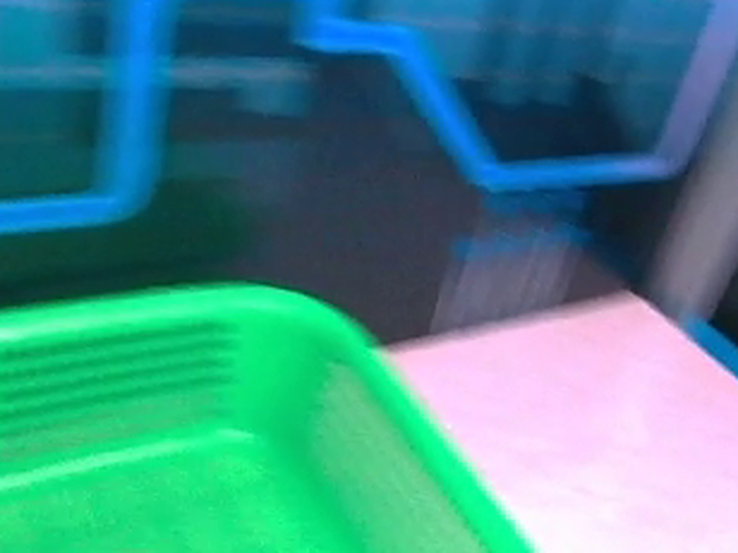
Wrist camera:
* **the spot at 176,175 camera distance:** 55.3 cm.
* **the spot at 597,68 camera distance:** 67.8 cm.
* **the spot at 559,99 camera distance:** 67.7 cm.
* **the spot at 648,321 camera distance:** 84.8 cm.
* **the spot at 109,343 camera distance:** 55.0 cm.
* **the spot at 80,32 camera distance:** 47.8 cm.
